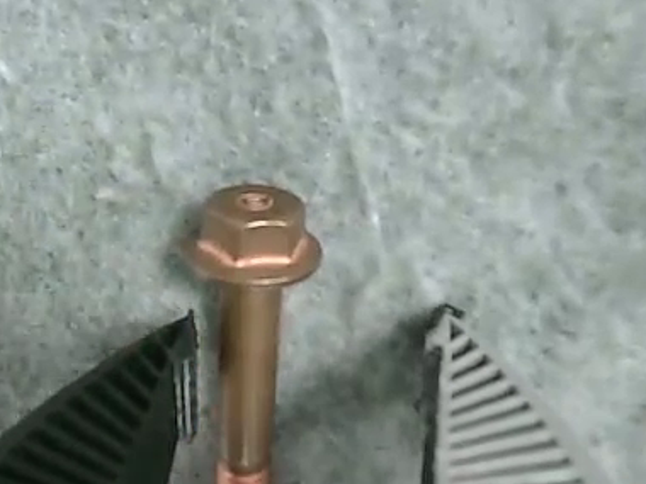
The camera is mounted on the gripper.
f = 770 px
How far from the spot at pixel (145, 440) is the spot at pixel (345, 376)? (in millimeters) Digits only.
32
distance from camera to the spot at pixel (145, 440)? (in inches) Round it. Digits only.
4
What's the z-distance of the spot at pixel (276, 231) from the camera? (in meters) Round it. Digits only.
0.10
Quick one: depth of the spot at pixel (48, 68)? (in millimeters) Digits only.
101
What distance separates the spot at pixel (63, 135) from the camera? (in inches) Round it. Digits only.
4
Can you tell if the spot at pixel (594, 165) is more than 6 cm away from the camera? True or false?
True.
